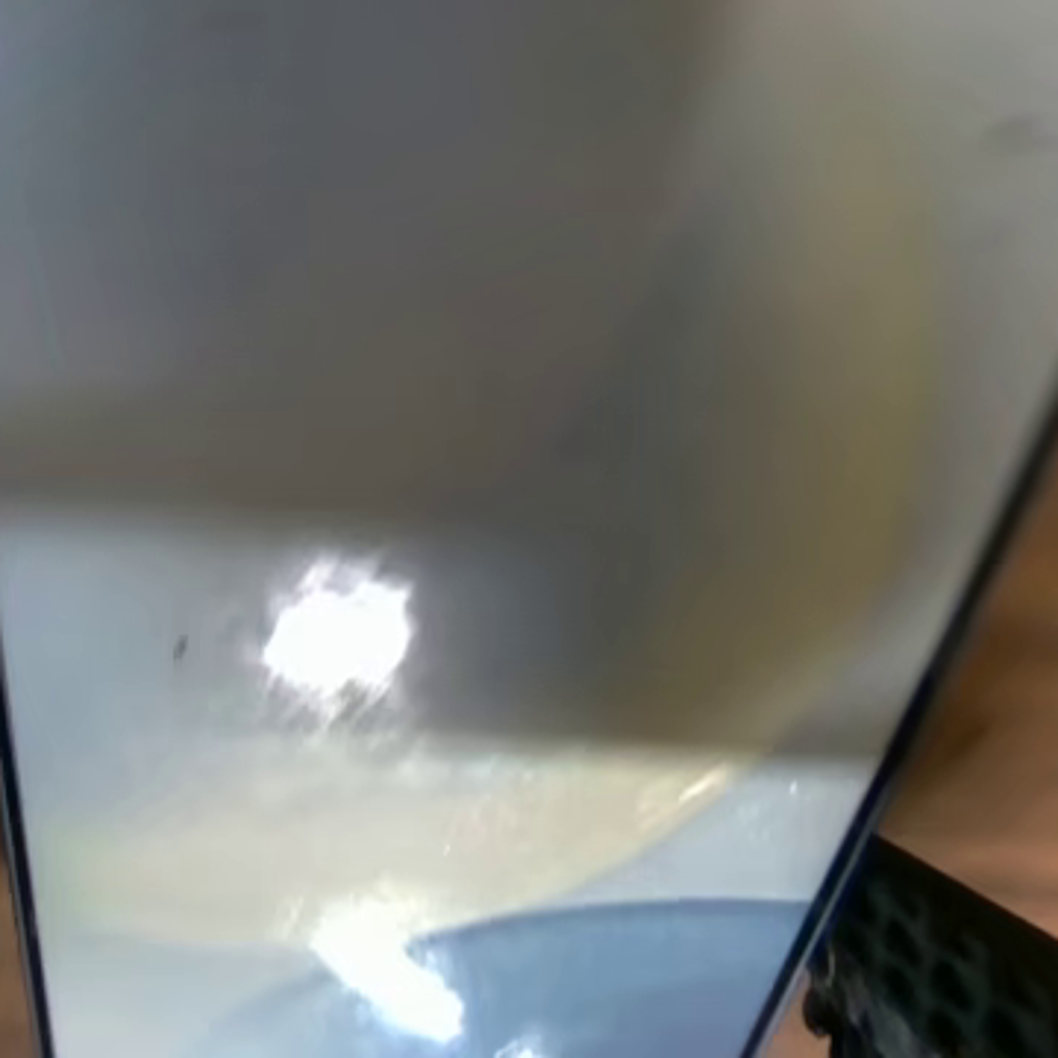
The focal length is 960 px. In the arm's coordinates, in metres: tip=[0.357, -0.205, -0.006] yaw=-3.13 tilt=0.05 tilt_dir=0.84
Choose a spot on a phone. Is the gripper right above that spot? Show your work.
Phone: pixel (524, 327)
Going straight down, the gripper lands at: (389, 869)
Offset right in the image ~ 0.010 m
Offset up in the image ~ 0.056 m
Image right, in the arm's axes = (cos(yaw), sin(yaw)) = (cos(-3.13), sin(-3.13)) = (-1.000, -0.012)
Image up, in the arm's axes = (-sin(yaw), cos(yaw)) = (0.012, -1.000)
Move = offset right * image right + offset up * image up = 0.010 * (-1.000, -0.012) + 0.056 * (0.012, -1.000) = (-0.009, -0.056) m
New position = tip + move = (0.357, -0.205) + (-0.009, -0.056) = (0.348, -0.261) m
Length of the move = sqrt((-0.009)**2 + (-0.056)**2) = 0.057 m
Lined up (within 0.02 m)? 0.057 >= 0.02, so no
